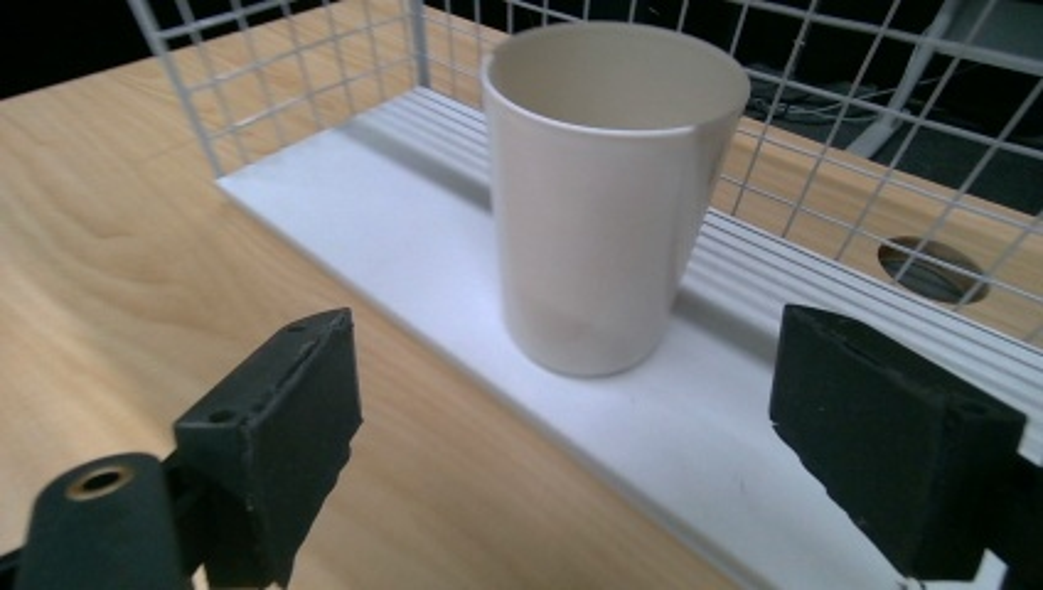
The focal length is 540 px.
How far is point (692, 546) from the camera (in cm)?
16.6
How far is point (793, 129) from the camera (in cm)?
171.5
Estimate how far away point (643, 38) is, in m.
0.166
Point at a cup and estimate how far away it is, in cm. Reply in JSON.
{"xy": [611, 185], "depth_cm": 13.4}
